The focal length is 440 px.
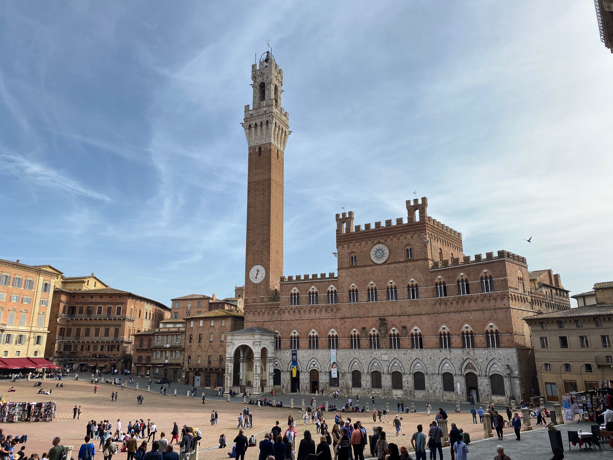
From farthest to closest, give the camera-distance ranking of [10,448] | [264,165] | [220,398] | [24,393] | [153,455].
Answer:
[264,165] > [220,398] > [24,393] > [10,448] > [153,455]

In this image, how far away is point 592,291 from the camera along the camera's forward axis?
4244 cm

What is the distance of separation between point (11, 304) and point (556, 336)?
5972 cm

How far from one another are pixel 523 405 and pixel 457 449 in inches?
1105

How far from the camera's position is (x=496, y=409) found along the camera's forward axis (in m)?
40.4

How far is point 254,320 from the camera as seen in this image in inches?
2325

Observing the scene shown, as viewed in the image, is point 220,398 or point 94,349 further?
point 94,349

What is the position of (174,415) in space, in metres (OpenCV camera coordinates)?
(-10.69, 15.07, 36.06)

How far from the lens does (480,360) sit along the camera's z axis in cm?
4359

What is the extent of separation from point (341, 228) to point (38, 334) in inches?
1622

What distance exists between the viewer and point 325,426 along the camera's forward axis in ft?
73.4

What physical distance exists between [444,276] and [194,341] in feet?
118

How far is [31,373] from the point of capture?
5322cm

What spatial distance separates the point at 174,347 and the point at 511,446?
54400 millimetres

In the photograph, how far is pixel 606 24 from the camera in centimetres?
1609

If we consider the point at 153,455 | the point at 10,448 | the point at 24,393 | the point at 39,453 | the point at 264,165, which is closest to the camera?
the point at 153,455

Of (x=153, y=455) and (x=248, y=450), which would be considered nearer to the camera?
(x=153, y=455)

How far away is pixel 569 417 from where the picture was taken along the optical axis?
24719mm

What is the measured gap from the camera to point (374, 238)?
53.8 metres

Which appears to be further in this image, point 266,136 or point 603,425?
point 266,136

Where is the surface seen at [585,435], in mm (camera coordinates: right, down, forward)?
(10712, 7874, 17062)

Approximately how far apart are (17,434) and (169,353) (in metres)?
41.2

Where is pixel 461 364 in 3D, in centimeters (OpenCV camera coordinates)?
(1561, 1353, 4469)
